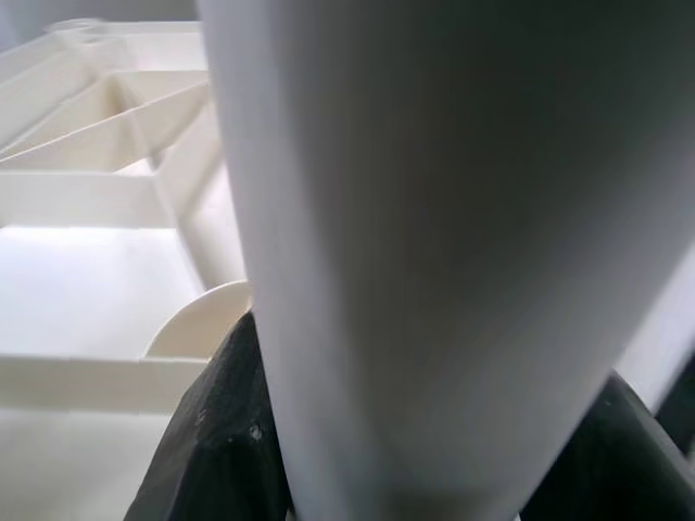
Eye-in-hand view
ok so the surface at x=219, y=363 and the surface at x=517, y=126, which one is further away from the camera in this shot -> Probably the surface at x=219, y=363.
I need to know if the surface at x=624, y=281 is closer than 10 cm to the camera. -> yes
What's the depth to the surface at x=652, y=103 in centimetres? -> The depth is 4.2 cm.
If I'm looking through this camera, how far away is the leg at x=434, y=217 in centimetres? -> I'd say 4.6 cm.
What's the distance to the surface at x=647, y=187 from the camera position in centimetres? -> 4.7 cm.
Guess how far the surface at x=327, y=121 is from the lens. [centimetres] -> The surface at x=327, y=121 sits about 4.7 cm away.
Say the depth of the surface at x=579, y=441. [centimetres] -> 6.2 cm or so.
